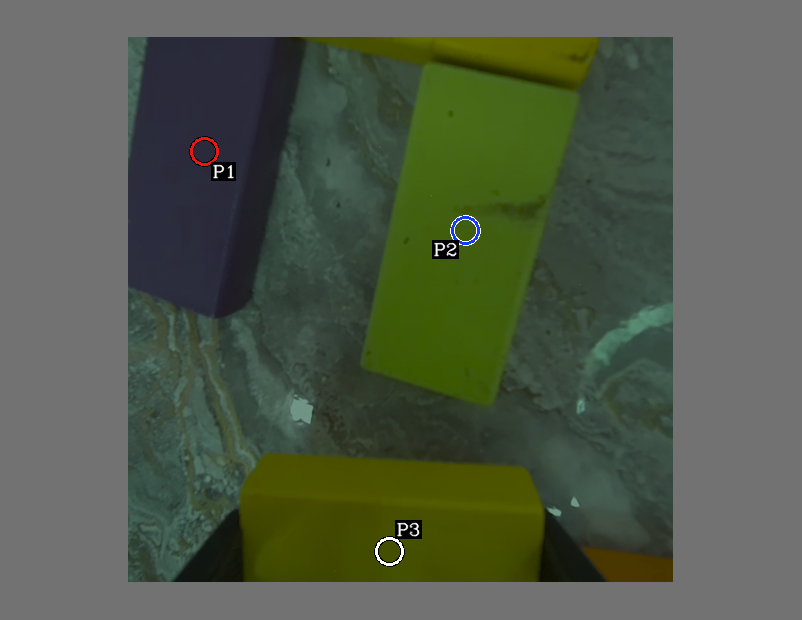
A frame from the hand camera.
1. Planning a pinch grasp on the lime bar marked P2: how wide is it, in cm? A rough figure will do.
3
